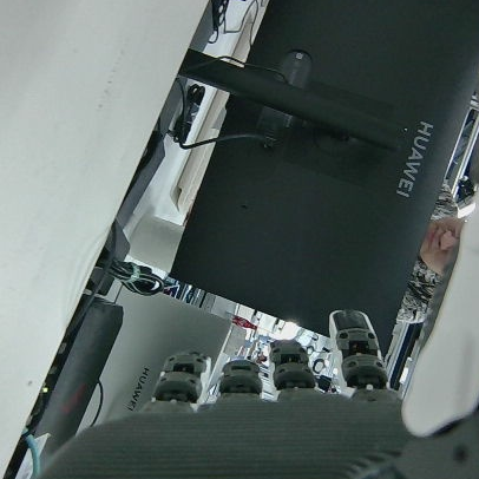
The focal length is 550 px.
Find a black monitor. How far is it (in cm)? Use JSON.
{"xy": [307, 224], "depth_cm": 74.4}
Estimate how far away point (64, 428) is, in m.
0.740
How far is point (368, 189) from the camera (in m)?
0.739
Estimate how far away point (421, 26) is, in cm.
76.0
